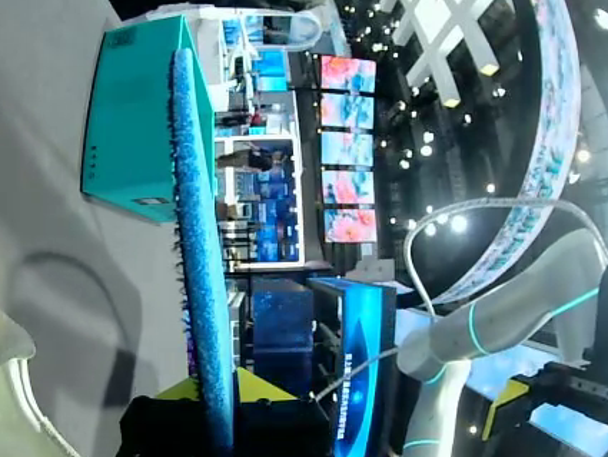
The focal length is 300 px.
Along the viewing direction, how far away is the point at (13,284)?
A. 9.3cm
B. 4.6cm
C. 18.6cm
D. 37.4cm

C

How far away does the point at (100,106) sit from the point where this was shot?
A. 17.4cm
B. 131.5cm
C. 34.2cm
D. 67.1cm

C

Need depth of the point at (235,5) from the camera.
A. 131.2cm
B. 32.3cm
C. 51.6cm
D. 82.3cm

A

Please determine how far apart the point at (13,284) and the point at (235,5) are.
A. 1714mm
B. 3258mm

A

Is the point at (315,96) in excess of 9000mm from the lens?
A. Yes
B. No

B

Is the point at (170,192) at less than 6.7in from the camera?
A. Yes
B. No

B

